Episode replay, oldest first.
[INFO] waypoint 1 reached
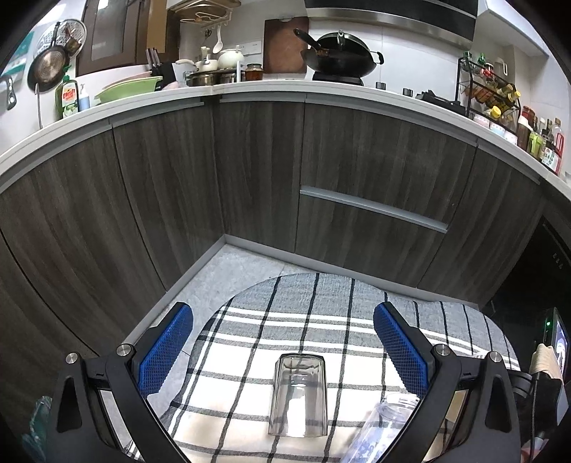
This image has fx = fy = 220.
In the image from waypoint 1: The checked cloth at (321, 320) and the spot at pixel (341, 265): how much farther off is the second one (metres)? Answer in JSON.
{"result_m": 0.642}

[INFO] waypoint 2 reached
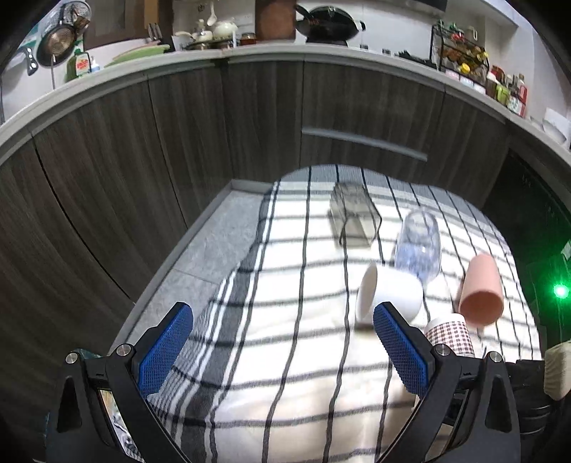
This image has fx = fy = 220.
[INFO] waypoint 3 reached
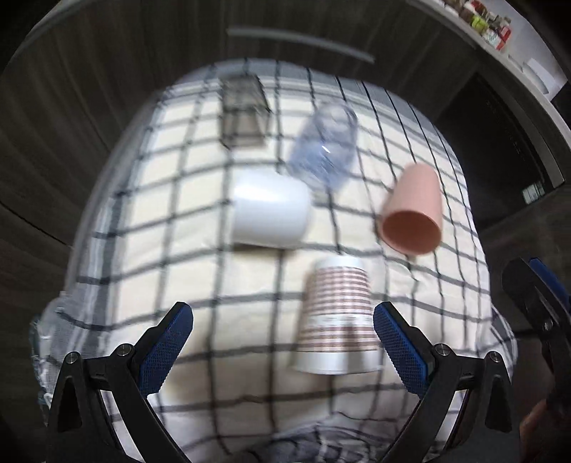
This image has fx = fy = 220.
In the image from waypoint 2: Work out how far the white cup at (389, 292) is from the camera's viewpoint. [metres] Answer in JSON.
{"result_m": 0.199}

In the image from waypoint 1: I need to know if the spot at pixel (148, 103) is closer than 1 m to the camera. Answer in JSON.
{"result": true}

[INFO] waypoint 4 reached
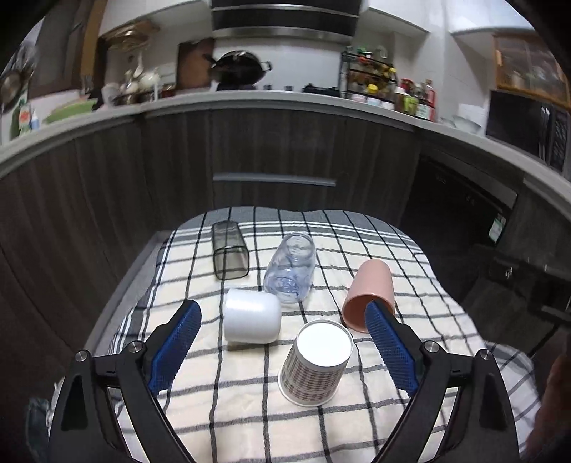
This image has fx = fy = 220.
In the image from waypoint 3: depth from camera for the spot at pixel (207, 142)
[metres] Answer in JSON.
{"result_m": 0.253}

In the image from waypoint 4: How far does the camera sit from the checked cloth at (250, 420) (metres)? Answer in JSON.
{"result_m": 0.176}

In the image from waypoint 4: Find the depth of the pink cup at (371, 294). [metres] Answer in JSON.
{"result_m": 0.255}

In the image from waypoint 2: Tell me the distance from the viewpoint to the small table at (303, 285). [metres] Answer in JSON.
{"result_m": 0.279}

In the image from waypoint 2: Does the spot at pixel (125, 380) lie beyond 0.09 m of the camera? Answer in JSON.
{"result": false}

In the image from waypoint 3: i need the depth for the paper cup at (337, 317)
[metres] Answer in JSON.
{"result_m": 0.151}

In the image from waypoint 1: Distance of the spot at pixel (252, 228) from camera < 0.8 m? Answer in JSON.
{"result": false}

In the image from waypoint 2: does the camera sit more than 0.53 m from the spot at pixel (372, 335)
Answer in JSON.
{"result": false}

